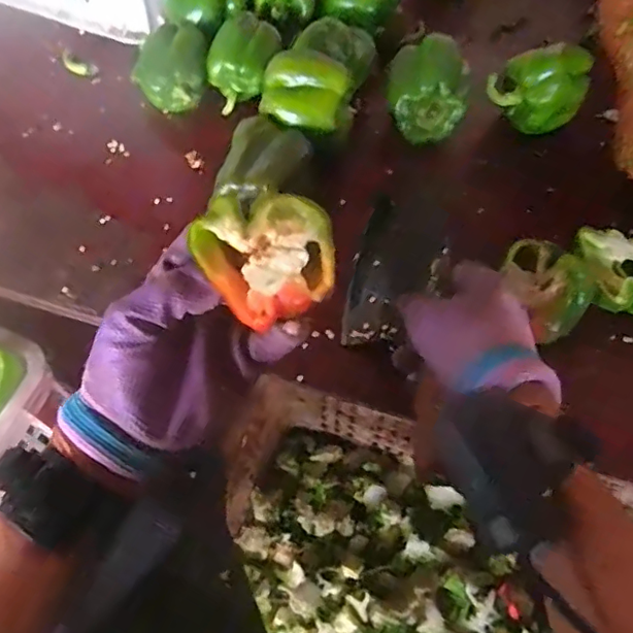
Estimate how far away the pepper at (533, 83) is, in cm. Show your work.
Endpoints: (485, 88), (589, 88)
Physical span ≈ 8.9 cm
Span in the image = 589 - 485 = 104 px
Focal length ≈ 580 px
Distance from the camera = focal length * physical span / span in the image = 580 * 8.9 / 104 = 49.6 cm
